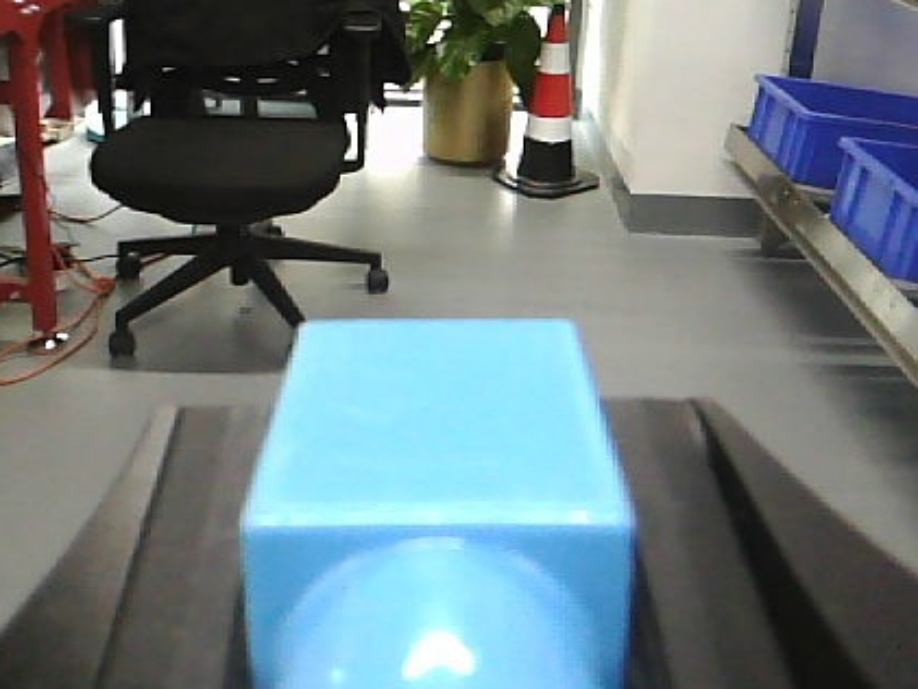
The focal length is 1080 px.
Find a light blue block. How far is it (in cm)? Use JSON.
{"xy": [437, 528], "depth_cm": 7.7}
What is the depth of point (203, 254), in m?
2.282
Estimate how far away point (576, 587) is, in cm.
7.8
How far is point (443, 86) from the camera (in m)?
3.090
